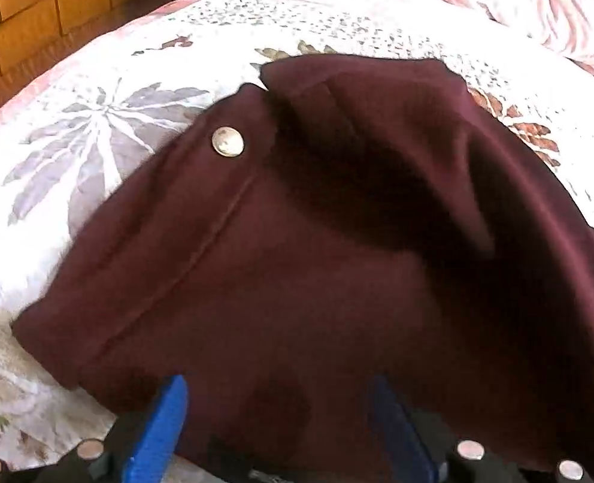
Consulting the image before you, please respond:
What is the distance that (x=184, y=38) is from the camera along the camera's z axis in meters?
0.379

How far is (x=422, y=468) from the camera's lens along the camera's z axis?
6.8cm

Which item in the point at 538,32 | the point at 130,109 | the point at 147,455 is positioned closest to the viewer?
the point at 147,455

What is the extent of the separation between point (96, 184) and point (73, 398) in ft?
0.438

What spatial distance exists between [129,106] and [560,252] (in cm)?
30.5

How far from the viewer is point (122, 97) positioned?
272 millimetres

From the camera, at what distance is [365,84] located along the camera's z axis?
201mm

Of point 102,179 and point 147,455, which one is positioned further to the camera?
point 102,179

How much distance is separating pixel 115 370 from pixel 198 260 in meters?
0.063

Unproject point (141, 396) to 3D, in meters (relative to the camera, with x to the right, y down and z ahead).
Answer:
(-0.060, 0.059, 0.124)

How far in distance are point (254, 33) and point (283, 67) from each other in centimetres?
21.7

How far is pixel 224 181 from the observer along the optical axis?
19.9cm

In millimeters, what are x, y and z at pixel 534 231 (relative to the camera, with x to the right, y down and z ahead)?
(113, -9, 150)

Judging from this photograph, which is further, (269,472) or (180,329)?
(180,329)

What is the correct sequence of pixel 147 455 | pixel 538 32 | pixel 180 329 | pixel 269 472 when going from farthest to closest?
pixel 538 32
pixel 180 329
pixel 269 472
pixel 147 455

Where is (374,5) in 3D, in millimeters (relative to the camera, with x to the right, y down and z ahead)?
(156, -473, 614)

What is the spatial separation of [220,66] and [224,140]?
0.515ft

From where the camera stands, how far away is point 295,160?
21.5 cm

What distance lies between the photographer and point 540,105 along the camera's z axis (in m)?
0.434

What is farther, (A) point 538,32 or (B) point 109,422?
(A) point 538,32

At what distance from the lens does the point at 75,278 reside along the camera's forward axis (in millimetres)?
152

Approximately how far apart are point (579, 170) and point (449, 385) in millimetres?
364

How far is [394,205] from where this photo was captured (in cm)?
19.4
